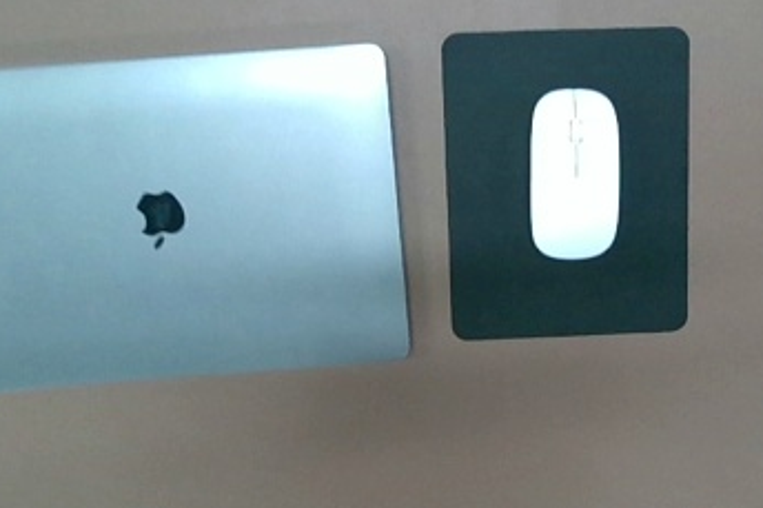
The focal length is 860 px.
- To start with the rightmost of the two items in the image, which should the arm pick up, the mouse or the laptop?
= the mouse
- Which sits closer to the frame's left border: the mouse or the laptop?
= the laptop
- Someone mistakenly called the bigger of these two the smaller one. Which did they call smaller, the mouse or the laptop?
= the laptop
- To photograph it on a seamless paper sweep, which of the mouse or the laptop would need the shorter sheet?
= the mouse
